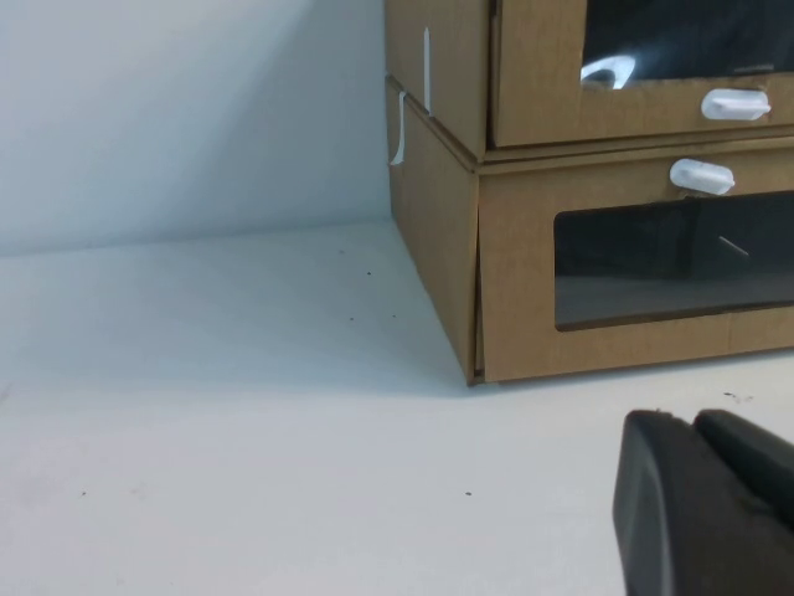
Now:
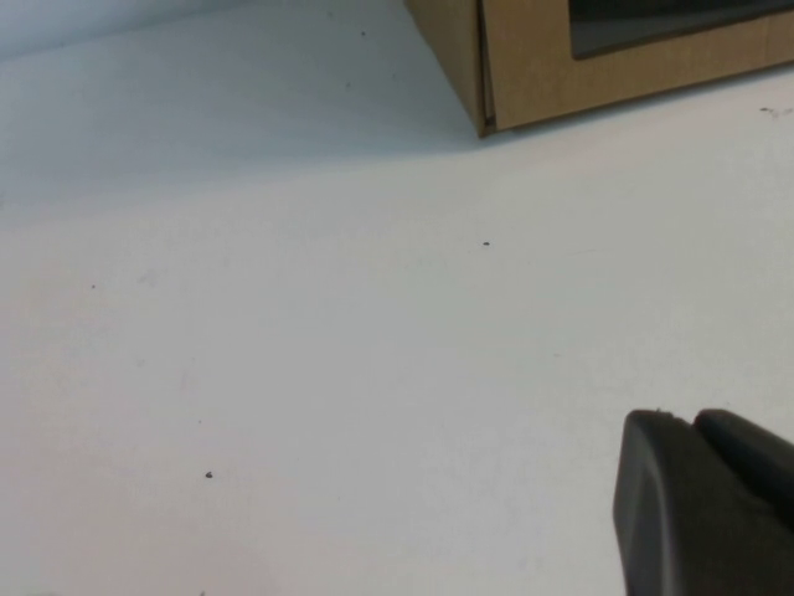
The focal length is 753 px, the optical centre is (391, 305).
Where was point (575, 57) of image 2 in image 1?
[558, 329]
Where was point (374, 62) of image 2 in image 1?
[376, 301]
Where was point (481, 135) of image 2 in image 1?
[470, 384]
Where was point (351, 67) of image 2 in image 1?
[355, 303]
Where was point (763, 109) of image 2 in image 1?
[727, 394]
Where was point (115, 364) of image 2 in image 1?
[95, 580]
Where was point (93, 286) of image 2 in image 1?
[84, 493]
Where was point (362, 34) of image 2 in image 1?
[368, 273]
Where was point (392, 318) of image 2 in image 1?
[374, 562]
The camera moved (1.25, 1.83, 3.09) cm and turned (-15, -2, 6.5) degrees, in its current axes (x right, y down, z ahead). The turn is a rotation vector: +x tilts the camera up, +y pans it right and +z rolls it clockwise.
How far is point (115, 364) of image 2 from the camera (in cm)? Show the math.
Match in image 1: (95, 580)
Lens distortion: small
With the camera's turn undone = (95, 580) rotated by (15, 2, -6.5) degrees = (162, 398)
Disparity in x = 162 - 115 = 47 px
Pixels from centre = 162 - 391 = -229 px
Depth = (focal length · move right - pixels from centre · move ahead) / disparity = (753 · 1.25 - (-229) · 3.09) / 47 = (941.25 - (-707.61)) / 47 = 1648.86 / 47 = 35.1 cm
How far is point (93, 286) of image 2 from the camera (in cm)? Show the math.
Match in image 1: (84, 493)
Lens distortion: small
With the camera's turn undone = (84, 493) rotated by (15, 2, -6.5) degrees = (135, 322)
Disparity in x = 135 - 93 = 42 px
Pixels from centre = 135 - 391 = -256 px
Depth = (focal length · move right - pixels from centre · move ahead) / disparity = (753 · 1.25 - (-256) · 3.09) / 42 = (941.25 - (-791.04)) / 42 = 1732.29 / 42 = 41.2 cm
